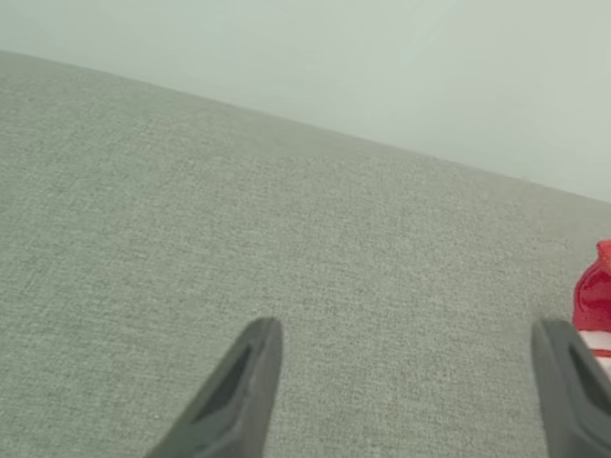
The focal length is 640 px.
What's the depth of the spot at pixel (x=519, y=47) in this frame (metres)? 0.537 m
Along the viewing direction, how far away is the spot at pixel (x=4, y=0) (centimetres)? 56.6 cm
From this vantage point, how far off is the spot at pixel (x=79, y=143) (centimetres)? 33.1 cm
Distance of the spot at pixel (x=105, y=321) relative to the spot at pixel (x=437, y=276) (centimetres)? 14.2 cm
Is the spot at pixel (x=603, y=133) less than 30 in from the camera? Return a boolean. True
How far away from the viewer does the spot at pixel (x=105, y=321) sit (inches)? 9.2 in
